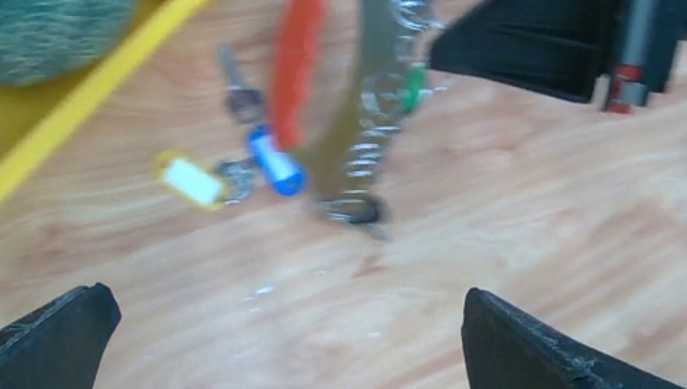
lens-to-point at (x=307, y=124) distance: 41cm.
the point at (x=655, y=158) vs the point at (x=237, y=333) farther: The point at (x=655, y=158).
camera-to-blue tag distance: 39cm.
